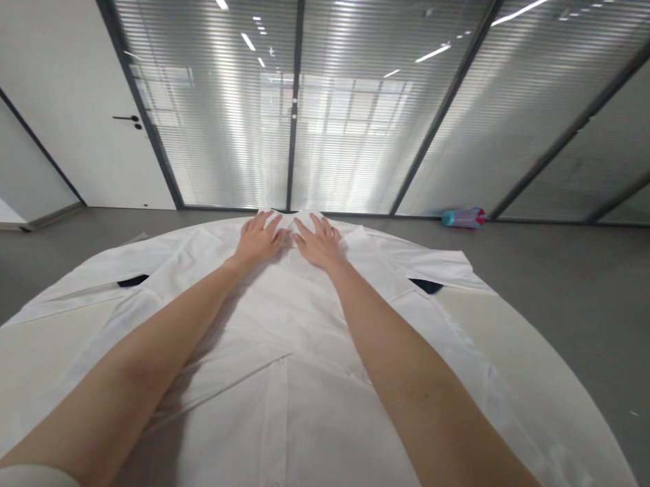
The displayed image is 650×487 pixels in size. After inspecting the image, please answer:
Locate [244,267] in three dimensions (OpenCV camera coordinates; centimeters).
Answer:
(-13.9, 5.6, 36.6)

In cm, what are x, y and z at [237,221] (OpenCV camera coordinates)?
(-23.9, -7.9, 57.1)

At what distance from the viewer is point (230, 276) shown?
1.103 feet

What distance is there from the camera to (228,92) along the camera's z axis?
272.0 cm

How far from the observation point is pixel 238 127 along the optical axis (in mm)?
3126

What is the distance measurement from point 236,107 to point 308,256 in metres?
3.824

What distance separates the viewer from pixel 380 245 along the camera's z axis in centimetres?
52.2

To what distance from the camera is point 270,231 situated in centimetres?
43.5

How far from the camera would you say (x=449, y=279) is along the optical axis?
477mm

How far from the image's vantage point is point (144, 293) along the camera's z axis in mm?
321

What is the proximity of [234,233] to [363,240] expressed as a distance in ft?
1.032

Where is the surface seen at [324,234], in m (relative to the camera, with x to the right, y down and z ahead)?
(-0.002, -0.027, 0.474)

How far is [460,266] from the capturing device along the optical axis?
518 mm

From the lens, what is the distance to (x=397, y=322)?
1.009 feet

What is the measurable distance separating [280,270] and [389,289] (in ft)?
0.670
